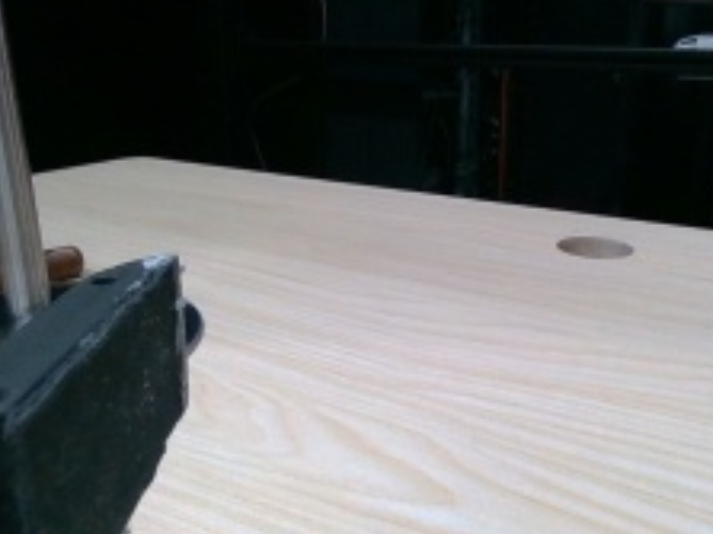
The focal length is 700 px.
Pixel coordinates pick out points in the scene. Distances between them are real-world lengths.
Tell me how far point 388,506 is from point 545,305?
0.179m

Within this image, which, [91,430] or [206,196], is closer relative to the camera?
[91,430]

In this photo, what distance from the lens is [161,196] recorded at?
2.035 feet

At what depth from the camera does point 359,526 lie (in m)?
0.215

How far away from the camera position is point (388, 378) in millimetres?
301

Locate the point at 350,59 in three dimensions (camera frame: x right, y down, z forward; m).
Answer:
(-0.008, -0.293, 0.971)

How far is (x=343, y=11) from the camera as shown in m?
1.150

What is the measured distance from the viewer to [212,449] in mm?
258

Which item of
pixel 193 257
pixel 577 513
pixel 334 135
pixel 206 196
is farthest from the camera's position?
pixel 334 135

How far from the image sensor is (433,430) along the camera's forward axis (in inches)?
10.32

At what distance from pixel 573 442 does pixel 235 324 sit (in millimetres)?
181

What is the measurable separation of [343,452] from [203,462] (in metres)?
0.049

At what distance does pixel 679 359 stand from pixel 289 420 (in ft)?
0.575

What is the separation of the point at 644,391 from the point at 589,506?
0.083 m

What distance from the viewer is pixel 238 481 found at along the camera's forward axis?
0.787 ft

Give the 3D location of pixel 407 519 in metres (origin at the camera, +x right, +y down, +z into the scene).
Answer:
(0.016, 0.078, 0.217)

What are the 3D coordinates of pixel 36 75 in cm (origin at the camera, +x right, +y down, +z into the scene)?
(-43.5, -26.3, 96.7)

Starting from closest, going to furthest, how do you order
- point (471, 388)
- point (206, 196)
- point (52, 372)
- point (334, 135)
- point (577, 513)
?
point (52, 372) < point (577, 513) < point (471, 388) < point (206, 196) < point (334, 135)

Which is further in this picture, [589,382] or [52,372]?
[589,382]

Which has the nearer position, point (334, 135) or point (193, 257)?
point (193, 257)

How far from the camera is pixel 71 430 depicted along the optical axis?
0.225 feet

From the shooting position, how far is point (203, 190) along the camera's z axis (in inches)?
24.91

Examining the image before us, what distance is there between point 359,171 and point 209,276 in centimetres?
79.7
